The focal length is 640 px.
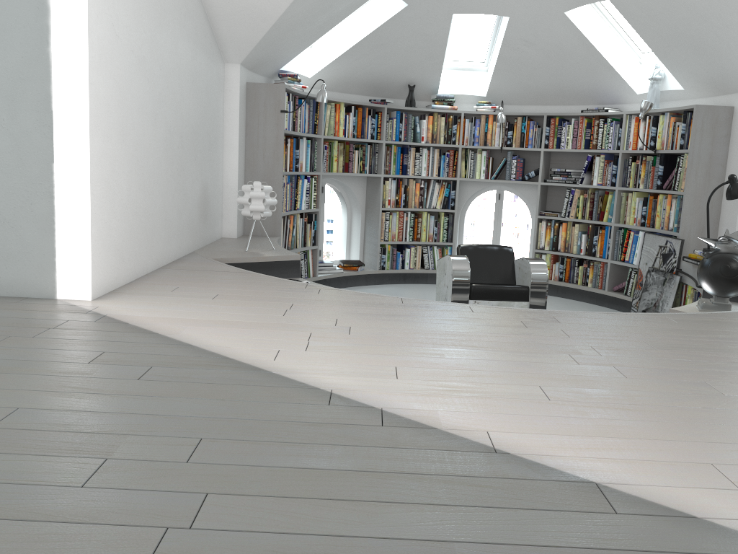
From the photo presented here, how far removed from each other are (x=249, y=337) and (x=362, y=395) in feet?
2.39

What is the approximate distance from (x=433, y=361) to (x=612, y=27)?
533cm

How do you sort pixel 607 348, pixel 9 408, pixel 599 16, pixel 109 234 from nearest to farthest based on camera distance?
pixel 9 408, pixel 607 348, pixel 109 234, pixel 599 16

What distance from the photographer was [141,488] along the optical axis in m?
1.35

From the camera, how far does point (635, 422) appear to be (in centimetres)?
184

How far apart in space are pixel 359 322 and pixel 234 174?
3054mm

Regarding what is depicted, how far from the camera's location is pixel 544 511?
133 cm

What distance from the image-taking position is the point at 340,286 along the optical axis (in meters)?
7.15

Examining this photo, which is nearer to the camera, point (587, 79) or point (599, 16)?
point (599, 16)

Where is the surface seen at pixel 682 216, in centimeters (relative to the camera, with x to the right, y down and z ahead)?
(285, -38, 580)

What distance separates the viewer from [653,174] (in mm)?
6308

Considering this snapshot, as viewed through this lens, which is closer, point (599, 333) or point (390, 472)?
point (390, 472)

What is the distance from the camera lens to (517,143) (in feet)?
24.1

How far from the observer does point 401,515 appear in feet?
4.24

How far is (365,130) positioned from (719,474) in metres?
5.99

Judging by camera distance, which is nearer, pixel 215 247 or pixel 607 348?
pixel 607 348

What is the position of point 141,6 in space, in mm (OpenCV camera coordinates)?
(-1227, -1357, 3447)

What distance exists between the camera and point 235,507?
129 centimetres

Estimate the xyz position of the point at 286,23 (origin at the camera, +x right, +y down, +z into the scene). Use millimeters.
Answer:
(-644, -1829, 4989)

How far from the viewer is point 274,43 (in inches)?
211

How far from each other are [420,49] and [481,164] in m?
1.66

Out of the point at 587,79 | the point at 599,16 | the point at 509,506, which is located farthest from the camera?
the point at 587,79

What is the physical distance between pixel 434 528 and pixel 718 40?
5132 millimetres
